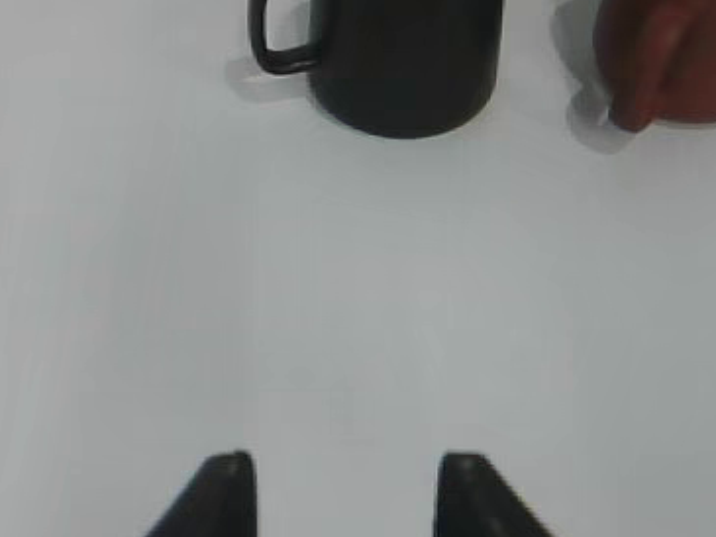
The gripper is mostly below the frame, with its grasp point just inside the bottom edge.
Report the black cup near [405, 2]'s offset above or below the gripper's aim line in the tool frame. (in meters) It's 0.032 m up.
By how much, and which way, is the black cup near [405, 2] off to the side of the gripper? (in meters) 0.029 m to the right, approximately.
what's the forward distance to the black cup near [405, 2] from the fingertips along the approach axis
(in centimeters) 29.7 cm in the pointing direction.
